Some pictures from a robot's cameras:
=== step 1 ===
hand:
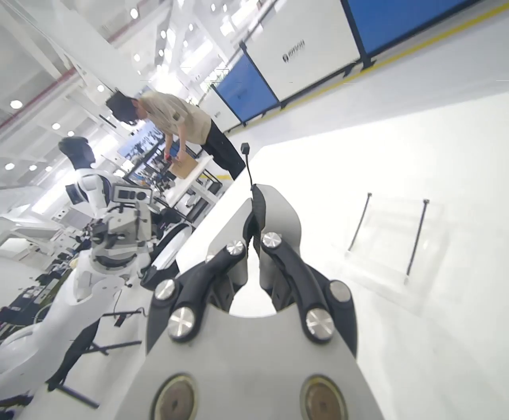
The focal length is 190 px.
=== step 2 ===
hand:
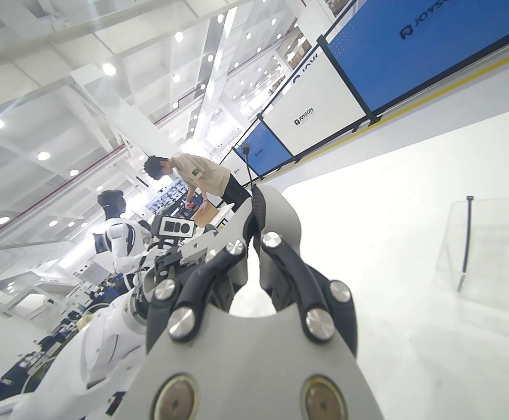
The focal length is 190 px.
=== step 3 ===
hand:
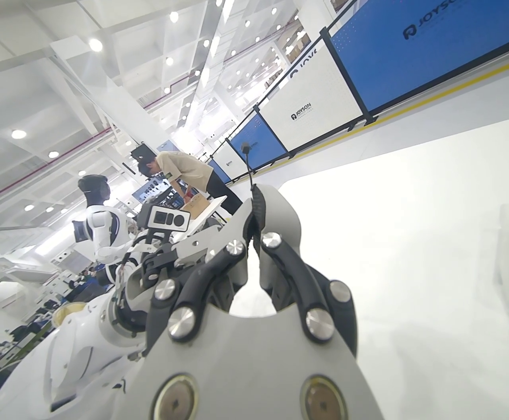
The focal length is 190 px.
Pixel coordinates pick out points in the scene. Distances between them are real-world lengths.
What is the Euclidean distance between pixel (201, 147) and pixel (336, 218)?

6.00 m

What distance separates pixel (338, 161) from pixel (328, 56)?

1.13 m

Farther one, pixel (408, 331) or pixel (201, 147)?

Pixel (201, 147)

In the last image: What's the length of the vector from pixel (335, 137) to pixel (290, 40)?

5.10 m

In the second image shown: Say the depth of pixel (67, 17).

2.32 m

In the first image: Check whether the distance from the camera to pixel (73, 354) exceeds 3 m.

No

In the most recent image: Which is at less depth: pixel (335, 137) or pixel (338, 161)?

Pixel (338, 161)

